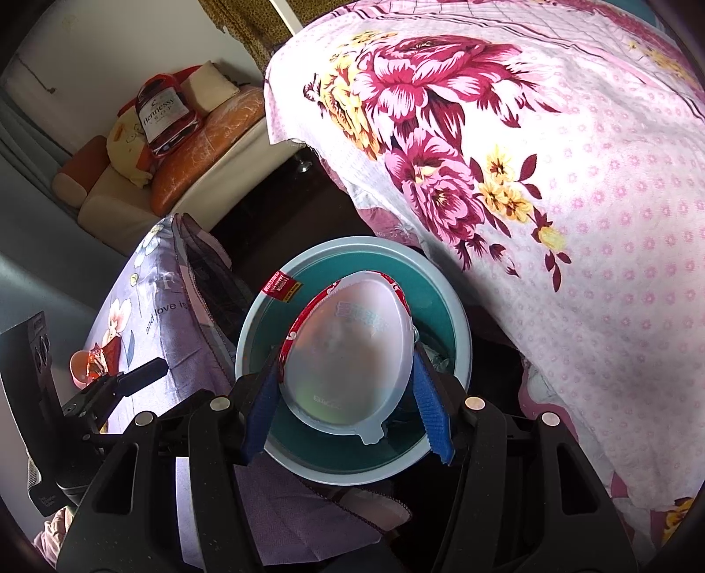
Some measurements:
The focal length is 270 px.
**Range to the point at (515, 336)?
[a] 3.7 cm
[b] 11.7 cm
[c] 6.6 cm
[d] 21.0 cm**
d

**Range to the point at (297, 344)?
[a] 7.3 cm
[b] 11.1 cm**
b

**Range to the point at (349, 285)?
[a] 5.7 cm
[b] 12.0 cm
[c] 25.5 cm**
b

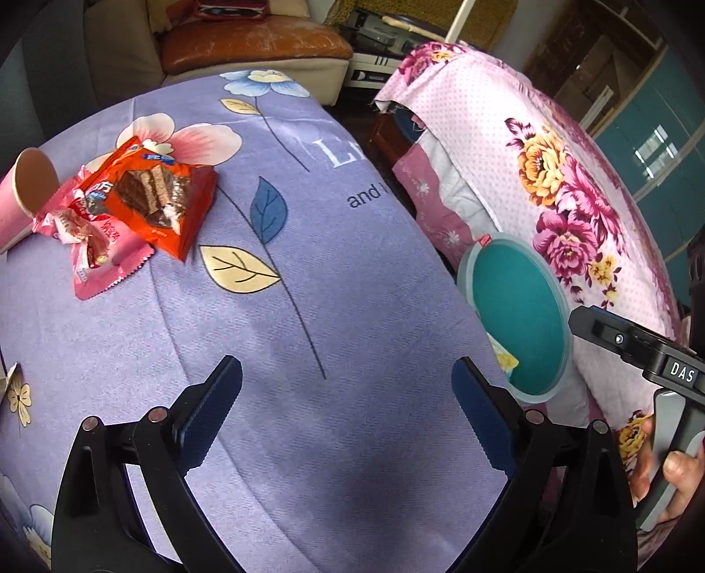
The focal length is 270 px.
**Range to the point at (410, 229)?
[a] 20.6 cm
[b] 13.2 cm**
a

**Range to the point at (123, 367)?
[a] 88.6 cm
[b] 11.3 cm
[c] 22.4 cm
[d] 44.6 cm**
b

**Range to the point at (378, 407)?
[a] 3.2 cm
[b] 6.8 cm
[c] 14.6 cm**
c

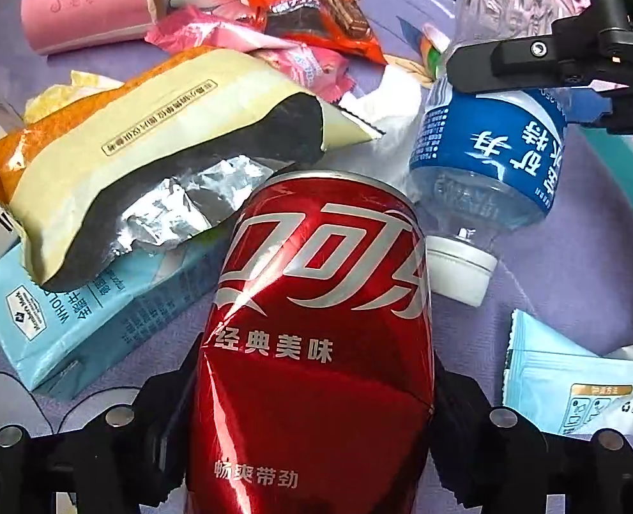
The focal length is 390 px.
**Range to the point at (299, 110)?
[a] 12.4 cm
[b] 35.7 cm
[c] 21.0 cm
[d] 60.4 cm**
a

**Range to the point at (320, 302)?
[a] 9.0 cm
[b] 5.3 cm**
a

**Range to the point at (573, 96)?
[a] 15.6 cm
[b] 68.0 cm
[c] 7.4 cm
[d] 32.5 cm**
a

